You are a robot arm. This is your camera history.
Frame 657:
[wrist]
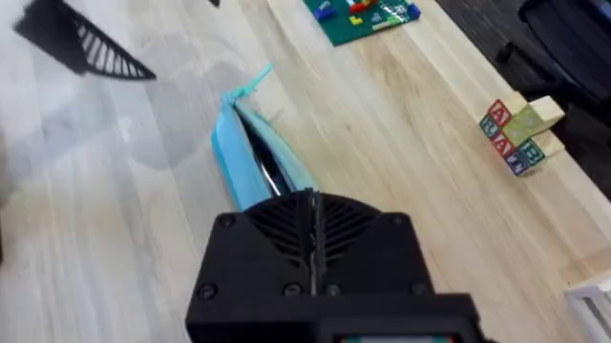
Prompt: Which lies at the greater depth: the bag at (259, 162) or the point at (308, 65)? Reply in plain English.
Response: When the bag at (259, 162) and the point at (308, 65) are compared by camera distance, the farther is the point at (308, 65).

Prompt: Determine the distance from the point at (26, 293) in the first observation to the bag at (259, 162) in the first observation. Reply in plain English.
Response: A string stretched from the point at (26, 293) in the first observation to the bag at (259, 162) in the first observation would measure 28.3 centimeters.

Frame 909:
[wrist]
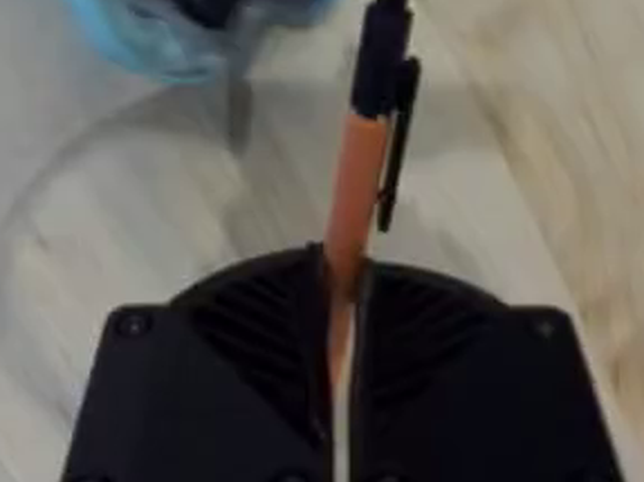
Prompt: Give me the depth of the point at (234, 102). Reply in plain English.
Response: Along the camera's viewing axis, the point at (234, 102) is 37.7 centimeters out.

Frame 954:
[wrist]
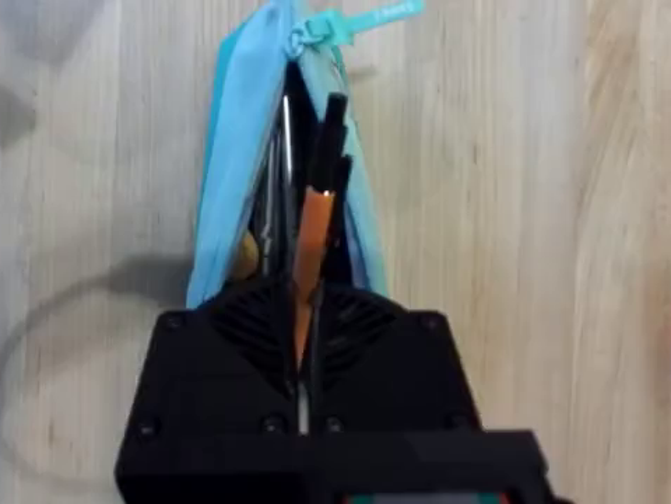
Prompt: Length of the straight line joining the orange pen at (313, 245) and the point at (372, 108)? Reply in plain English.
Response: Measured point to point, the orange pen at (313, 245) and the point at (372, 108) are 17.9 centimeters apart.

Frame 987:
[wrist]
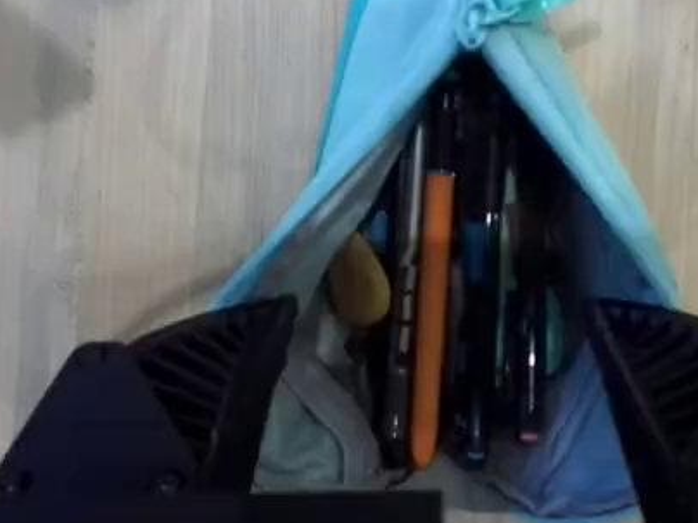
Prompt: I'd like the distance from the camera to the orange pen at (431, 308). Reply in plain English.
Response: From the viewpoint of this photo, the orange pen at (431, 308) is 23.3 centimeters away.

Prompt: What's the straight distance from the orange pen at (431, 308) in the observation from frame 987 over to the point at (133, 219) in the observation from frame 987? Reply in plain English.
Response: Straight-line distance, the orange pen at (431, 308) in the observation from frame 987 to the point at (133, 219) in the observation from frame 987: 13.3 centimeters.

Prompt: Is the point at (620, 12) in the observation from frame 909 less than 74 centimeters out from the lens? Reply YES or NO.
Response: YES.

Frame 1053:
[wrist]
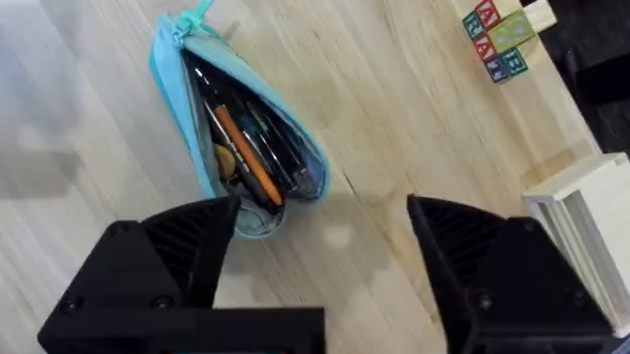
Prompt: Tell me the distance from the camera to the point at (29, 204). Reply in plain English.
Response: In this image, the depth of the point at (29, 204) is roughly 37.1 centimeters.

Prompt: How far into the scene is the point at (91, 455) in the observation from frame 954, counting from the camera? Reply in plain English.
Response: The point at (91, 455) in the observation from frame 954 lies at roughly 30.1 centimeters from the camera.

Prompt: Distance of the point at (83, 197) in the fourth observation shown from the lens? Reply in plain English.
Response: From where the picture was taken, the point at (83, 197) in the fourth observation shown is about 28.1 centimeters away.

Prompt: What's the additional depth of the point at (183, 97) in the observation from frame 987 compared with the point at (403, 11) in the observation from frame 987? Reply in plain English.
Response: From the camera, the point at (183, 97) in the observation from frame 987 is more distant than the point at (403, 11) in the observation from frame 987 by 5.5 centimeters.

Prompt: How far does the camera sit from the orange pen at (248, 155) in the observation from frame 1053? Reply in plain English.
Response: The orange pen at (248, 155) in the observation from frame 1053 appears at a camera distance of 36.4 centimeters.

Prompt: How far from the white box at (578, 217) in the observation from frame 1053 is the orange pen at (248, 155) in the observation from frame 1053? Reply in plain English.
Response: The white box at (578, 217) in the observation from frame 1053 lies at a distance from the orange pen at (248, 155) in the observation from frame 1053 of about 37.9 centimeters.

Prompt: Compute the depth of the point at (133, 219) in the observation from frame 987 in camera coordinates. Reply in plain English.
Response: From the look of it, the point at (133, 219) in the observation from frame 987 is 28.0 centimeters from the camera.

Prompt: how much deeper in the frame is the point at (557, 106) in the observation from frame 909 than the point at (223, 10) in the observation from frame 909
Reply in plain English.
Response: The front-to-back separation from the point at (223, 10) in the observation from frame 909 back to the point at (557, 106) in the observation from frame 909 is 6.2 centimeters.

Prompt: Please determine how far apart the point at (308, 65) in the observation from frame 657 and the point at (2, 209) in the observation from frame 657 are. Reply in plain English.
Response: The estimated distance from the point at (2, 209) in the observation from frame 657 to the point at (308, 65) in the observation from frame 657 is 43.0 centimeters.

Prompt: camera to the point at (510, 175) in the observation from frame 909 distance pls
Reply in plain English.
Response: The point at (510, 175) in the observation from frame 909 sits 40.1 centimeters from the camera.

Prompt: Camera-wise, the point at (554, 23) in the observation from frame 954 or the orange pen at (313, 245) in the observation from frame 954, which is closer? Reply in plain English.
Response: The nearer to the camera, of the point at (554, 23) in the observation from frame 954 and the orange pen at (313, 245) in the observation from frame 954, is the orange pen at (313, 245) in the observation from frame 954.

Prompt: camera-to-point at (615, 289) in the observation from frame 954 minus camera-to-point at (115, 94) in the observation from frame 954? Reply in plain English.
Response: The additional distance from the camera to the point at (615, 289) in the observation from frame 954, beyond the point at (115, 94) in the observation from frame 954, is 8.9 centimeters.

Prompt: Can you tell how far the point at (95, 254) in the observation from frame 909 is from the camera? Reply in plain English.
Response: Looking through the camera, the point at (95, 254) in the observation from frame 909 is about 38.4 centimeters away.

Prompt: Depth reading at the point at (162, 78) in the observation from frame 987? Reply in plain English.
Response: The camera's distance to the point at (162, 78) in the observation from frame 987 comes out to 27.7 centimeters.

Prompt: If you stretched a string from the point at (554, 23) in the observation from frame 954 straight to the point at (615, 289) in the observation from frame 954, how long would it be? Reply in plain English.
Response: Taking depth into account, the point at (554, 23) in the observation from frame 954 and the point at (615, 289) in the observation from frame 954 are 19.7 centimeters apart.

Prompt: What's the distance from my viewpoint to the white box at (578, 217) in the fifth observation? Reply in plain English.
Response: The camera's distance to the white box at (578, 217) in the fifth observation comes out to 42.3 centimeters.

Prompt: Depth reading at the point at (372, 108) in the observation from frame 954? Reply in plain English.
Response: The range from the camera to the point at (372, 108) in the observation from frame 954 is 34.1 centimeters.

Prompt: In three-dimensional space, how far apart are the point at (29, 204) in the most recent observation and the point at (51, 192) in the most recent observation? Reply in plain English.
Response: The Euclidean distance from the point at (29, 204) in the most recent observation to the point at (51, 192) in the most recent observation measures 2.2 centimeters.

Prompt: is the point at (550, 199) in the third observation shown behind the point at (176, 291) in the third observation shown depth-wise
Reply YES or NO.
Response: YES.

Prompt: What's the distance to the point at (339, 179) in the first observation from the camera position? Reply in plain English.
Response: The range from the camera to the point at (339, 179) in the first observation is 44.6 centimeters.

